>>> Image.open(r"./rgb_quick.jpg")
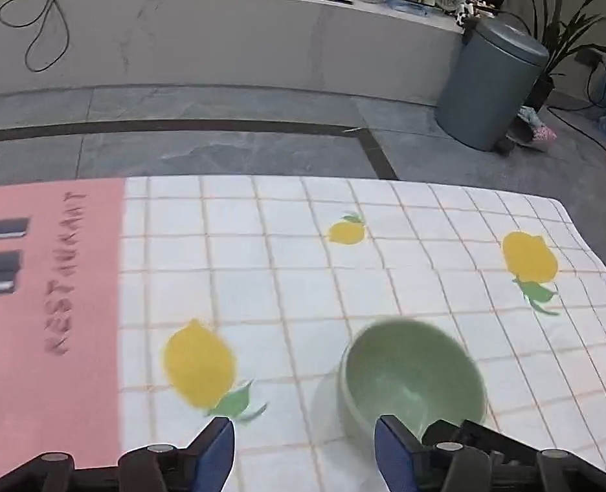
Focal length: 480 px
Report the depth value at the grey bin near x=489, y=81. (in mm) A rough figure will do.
1273 mm
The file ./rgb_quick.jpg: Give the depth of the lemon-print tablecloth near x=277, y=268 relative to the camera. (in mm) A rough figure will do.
366 mm
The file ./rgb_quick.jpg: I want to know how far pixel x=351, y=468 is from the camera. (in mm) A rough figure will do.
269 mm
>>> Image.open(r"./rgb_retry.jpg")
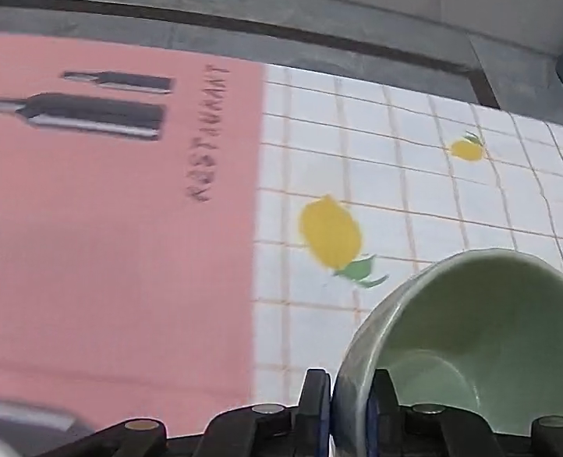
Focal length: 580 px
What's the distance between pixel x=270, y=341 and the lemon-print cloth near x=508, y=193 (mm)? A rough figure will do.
263 mm
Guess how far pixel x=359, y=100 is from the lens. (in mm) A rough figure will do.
514 mm
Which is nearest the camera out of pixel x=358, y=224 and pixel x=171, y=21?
Pixel x=358, y=224
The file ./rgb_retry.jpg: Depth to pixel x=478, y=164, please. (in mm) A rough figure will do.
496 mm
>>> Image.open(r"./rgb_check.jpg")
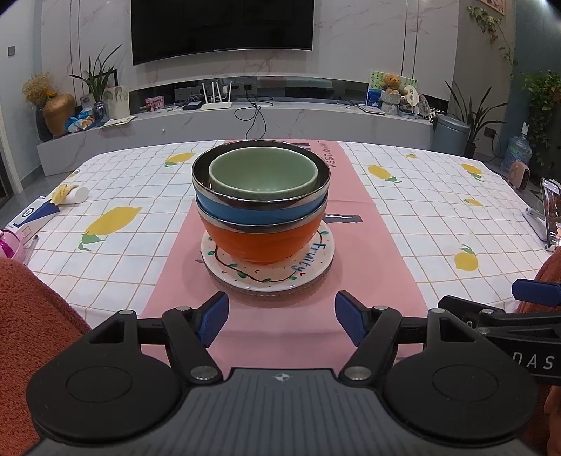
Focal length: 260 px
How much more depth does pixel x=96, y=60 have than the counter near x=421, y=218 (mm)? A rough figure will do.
833 mm
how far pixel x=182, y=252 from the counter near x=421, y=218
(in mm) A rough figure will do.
348 mm
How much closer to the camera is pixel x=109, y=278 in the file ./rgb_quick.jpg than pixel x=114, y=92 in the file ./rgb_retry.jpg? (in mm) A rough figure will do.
128 mm
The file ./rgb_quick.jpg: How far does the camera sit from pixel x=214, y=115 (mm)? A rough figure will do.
1212 mm
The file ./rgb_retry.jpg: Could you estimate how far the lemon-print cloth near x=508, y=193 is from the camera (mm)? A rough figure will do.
480 mm
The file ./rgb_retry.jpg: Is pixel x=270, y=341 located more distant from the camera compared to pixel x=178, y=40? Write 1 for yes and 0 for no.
0
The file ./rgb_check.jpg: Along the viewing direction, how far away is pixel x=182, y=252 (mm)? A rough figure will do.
297 mm
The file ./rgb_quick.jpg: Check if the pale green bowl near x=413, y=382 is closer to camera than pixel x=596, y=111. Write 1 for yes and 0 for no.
1
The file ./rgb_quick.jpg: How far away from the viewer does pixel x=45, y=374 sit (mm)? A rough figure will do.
263 mm
